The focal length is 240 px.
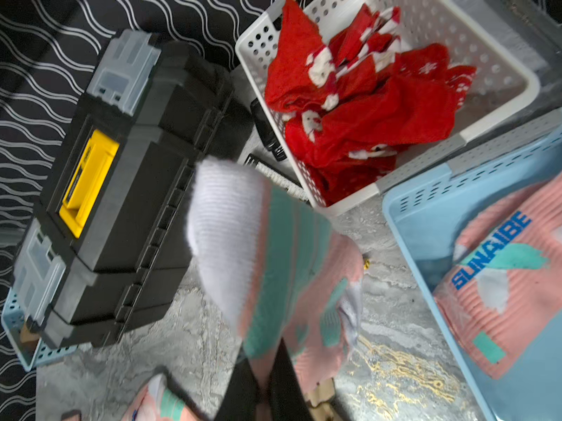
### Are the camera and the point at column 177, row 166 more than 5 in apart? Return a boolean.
True

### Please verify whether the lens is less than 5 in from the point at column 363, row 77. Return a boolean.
False

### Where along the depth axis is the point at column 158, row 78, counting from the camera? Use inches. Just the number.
10

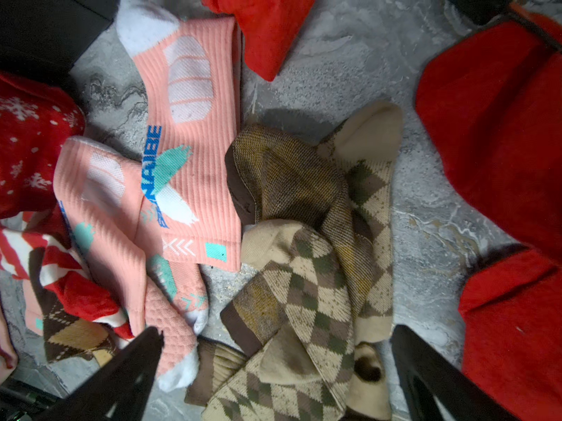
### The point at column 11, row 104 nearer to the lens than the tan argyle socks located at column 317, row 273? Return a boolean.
False

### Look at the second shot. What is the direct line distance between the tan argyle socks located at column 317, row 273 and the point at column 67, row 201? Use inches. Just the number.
9

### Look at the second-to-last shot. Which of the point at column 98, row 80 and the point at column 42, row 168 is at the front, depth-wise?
point at column 98, row 80

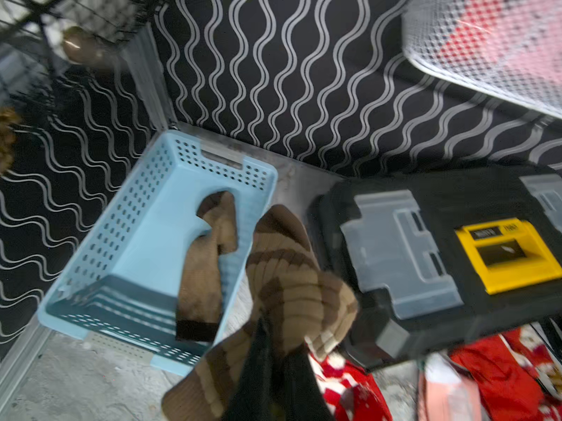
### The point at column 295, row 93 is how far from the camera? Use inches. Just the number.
17

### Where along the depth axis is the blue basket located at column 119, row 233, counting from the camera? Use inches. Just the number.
14

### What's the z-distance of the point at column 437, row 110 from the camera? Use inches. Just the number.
15

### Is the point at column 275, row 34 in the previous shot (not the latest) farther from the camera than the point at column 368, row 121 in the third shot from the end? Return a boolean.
False

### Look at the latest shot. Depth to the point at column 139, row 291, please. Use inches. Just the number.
14

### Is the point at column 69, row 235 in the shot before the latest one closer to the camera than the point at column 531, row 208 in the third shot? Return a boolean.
True

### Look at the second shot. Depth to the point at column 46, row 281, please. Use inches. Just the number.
8

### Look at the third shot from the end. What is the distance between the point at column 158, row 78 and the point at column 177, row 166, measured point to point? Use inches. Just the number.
4

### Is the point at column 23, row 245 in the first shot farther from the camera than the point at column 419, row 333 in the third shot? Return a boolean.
True

